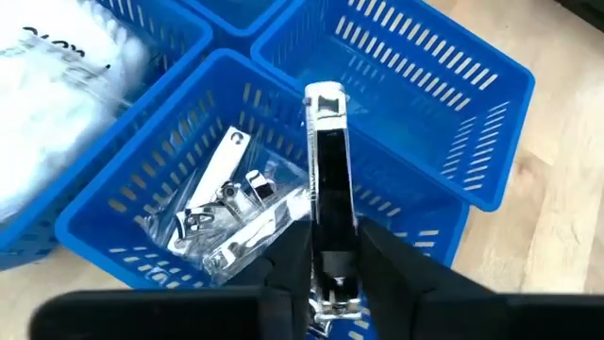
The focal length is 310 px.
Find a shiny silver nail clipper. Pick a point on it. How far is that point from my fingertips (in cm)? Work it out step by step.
Where the fingertips would meet: pixel (332, 226), depth ~ 11.0 cm
Shiny silver nail clipper: pixel (327, 161), depth ~ 9.8 cm
Ahead = object depth - fingertip depth = 9.8 - 11.0 = -1.2 cm
Right of the fingertips ~ -0.3 cm
Down from the fingertips ~ -2.3 cm
Distance = sqrt(ahead**2 + right**2 + down**2) = sqrt((-1.2)**2 + (-0.3)**2 + (-2.3)**2) = 2.6 cm
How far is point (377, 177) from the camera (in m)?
0.173
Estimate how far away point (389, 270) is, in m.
0.072
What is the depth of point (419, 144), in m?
0.226
